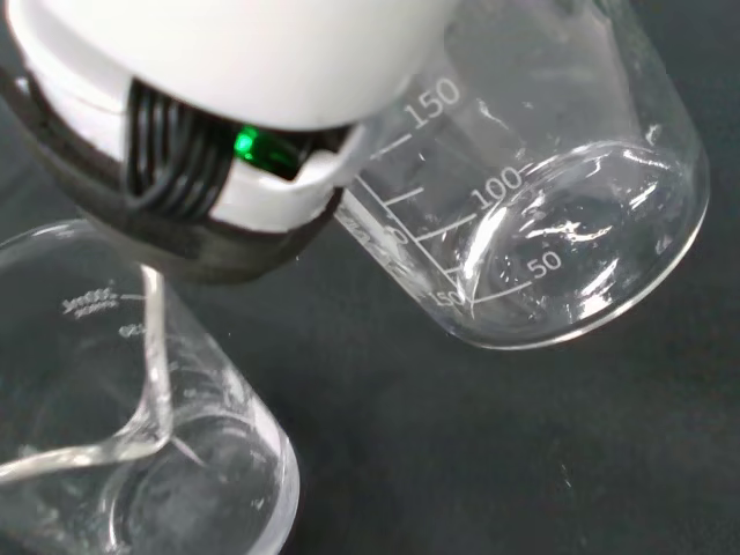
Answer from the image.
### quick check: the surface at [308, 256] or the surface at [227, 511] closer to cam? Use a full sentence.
Of the surface at [308, 256] and the surface at [227, 511], nearest the camera position is the surface at [227, 511].

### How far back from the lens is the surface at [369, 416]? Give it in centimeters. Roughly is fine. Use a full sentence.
The distance from the camera to the surface at [369, 416] is 23 cm.

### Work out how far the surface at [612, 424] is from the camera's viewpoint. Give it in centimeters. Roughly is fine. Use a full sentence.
The camera sees the surface at [612, 424] at a depth of 21 cm.

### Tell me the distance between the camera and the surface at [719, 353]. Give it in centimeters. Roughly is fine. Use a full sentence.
The scene depth at the surface at [719, 353] is 22 cm.

